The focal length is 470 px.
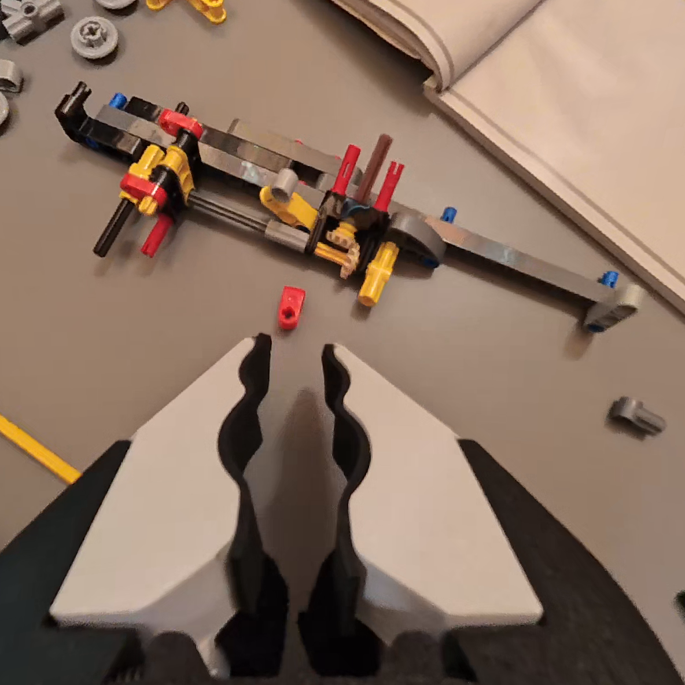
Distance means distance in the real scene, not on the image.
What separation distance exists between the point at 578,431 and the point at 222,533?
0.148 meters

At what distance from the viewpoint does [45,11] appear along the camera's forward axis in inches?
7.69

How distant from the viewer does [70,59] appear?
197 mm

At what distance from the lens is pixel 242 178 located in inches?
7.11

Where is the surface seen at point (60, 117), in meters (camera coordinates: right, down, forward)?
(-0.104, -0.081, 0.172)

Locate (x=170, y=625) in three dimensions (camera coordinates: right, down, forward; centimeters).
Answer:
(-2.4, 3.9, 5.8)

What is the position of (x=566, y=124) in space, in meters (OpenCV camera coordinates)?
(0.086, -0.083, 0.205)

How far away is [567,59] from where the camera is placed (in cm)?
21.3

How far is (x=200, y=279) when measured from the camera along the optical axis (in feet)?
0.581

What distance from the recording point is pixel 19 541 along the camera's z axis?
0.217 feet

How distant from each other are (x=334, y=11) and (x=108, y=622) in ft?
0.779

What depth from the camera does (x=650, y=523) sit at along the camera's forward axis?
0.550 ft

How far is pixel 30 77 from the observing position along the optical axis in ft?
0.633

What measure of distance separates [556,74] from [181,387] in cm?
19.4

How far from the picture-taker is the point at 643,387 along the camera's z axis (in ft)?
0.596
